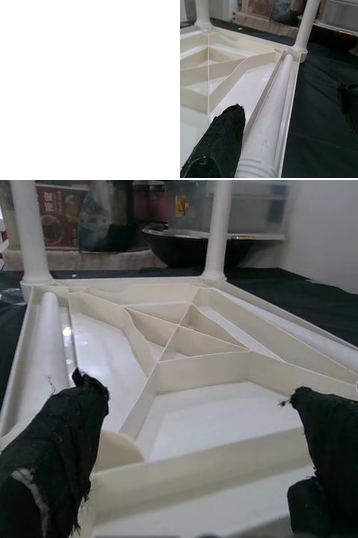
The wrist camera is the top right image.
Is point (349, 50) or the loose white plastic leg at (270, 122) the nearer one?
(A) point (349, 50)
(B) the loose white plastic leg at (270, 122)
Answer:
B
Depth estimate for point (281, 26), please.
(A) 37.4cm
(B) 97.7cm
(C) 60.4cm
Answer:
B
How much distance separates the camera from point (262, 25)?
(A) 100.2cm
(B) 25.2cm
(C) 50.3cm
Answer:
A
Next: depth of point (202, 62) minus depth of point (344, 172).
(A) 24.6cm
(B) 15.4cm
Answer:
B
